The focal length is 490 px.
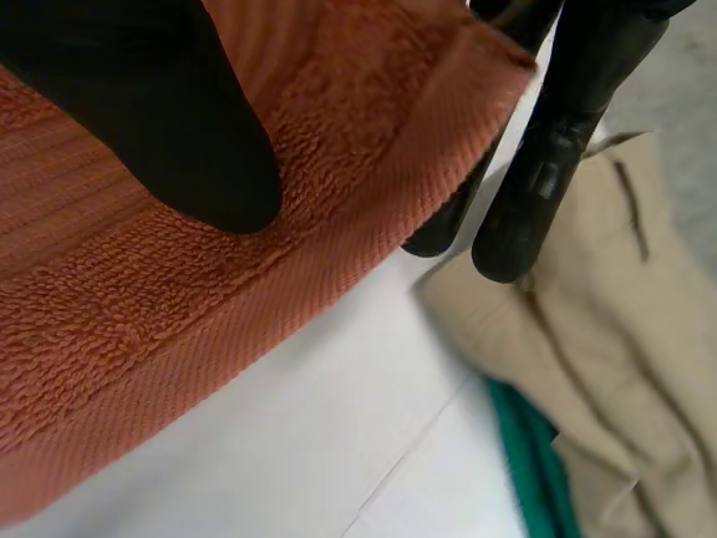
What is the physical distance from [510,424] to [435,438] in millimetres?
56

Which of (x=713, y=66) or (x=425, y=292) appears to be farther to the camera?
(x=713, y=66)

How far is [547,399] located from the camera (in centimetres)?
21.8

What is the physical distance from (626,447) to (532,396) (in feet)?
0.157

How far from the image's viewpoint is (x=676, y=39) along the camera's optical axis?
52.3cm

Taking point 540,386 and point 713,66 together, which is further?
point 713,66

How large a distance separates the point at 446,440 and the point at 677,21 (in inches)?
20.69

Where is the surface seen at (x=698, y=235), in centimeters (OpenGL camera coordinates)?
(40.8, 3.9, -58.5)

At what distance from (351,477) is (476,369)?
109 mm

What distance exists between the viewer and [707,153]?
54.7 cm

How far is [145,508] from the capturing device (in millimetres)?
152

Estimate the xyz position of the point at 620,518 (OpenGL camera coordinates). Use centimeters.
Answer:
(12.6, -12.0, -23.5)

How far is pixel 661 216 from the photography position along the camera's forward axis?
0.749 feet

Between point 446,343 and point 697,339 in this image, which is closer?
point 697,339

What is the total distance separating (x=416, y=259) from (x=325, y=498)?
0.425 feet

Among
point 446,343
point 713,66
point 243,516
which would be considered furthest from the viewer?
point 713,66

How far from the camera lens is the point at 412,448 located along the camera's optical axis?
23.8 cm

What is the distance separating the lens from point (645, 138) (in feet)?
0.768

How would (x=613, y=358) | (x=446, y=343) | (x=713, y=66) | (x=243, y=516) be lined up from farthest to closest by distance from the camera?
1. (x=713, y=66)
2. (x=446, y=343)
3. (x=613, y=358)
4. (x=243, y=516)

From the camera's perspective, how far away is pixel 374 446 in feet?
0.728

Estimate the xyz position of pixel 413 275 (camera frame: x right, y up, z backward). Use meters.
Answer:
(0.030, -0.004, -0.266)

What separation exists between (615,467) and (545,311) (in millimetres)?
78

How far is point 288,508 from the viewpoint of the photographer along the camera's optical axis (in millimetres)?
186
